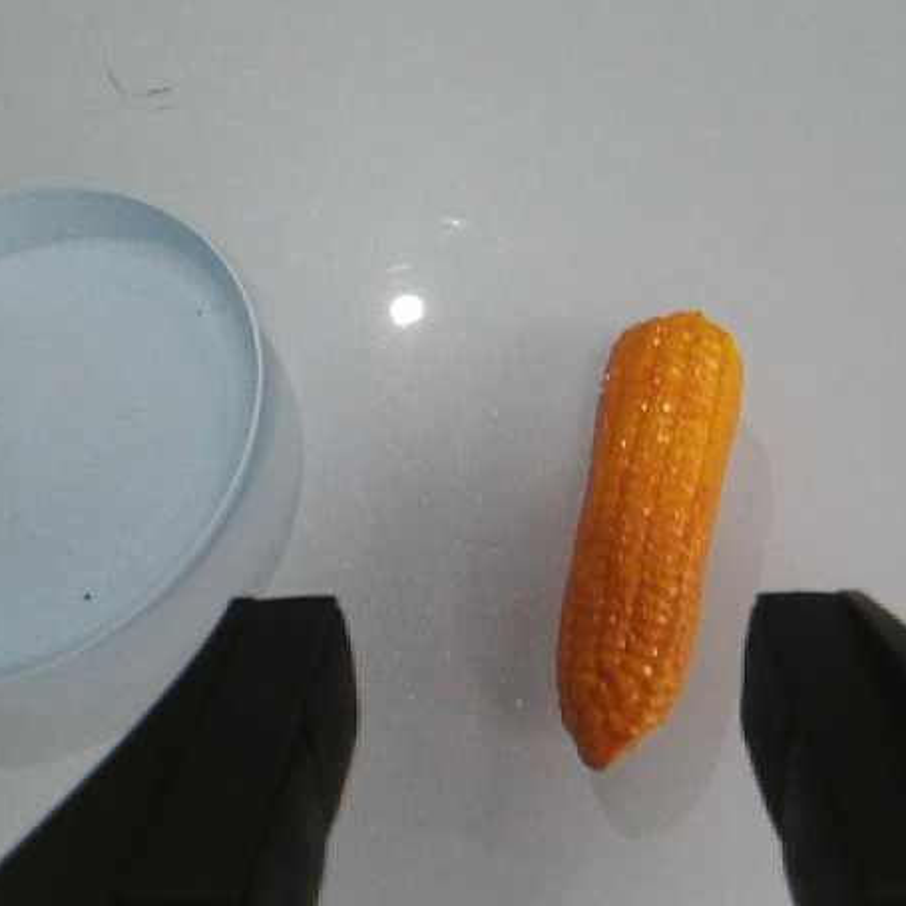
In real life, the corn located at [652, 534] is about 14 centimeters long.
Looking at the corn located at [652, 534] and the plate located at [62, 437], what sits nearer the lens is the corn.
Edge to edge, the corn located at [652, 534] spans 4 centimeters.
